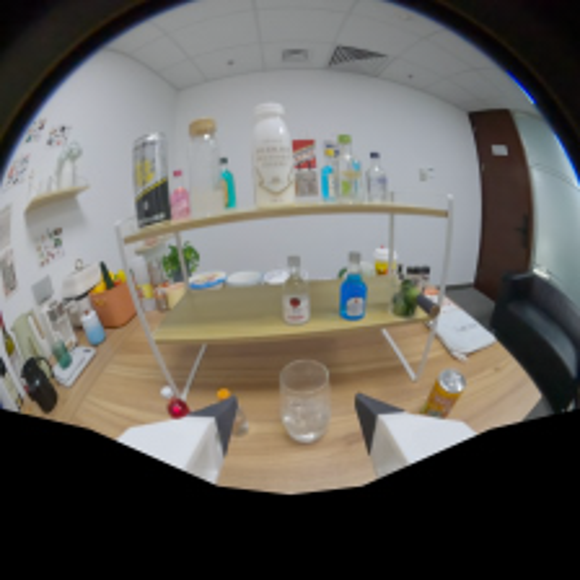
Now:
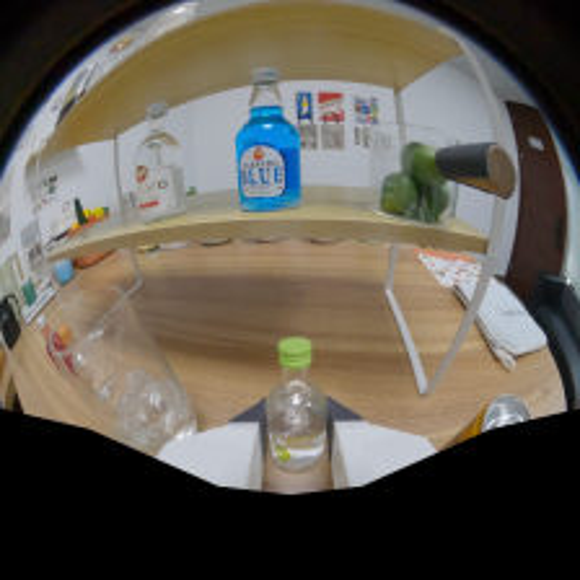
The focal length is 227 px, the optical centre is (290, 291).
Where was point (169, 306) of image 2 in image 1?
[248, 361]
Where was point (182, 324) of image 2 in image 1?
[269, 372]
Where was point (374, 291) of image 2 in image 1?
[377, 332]
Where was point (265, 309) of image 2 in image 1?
[317, 353]
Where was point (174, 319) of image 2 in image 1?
[260, 369]
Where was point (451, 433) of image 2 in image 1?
[434, 395]
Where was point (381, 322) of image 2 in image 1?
[384, 350]
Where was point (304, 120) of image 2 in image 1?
hidden
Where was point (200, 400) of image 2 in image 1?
hidden
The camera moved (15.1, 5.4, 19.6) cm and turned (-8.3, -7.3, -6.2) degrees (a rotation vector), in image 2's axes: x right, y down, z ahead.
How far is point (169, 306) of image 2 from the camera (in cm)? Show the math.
In image 1: (248, 361)
Lens distortion: too large to triangulate
Estimated depth ≈ 32.8 cm
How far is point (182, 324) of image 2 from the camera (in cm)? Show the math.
In image 1: (269, 372)
Lens distortion: too large to triangulate
Estimated depth ≈ 28.9 cm
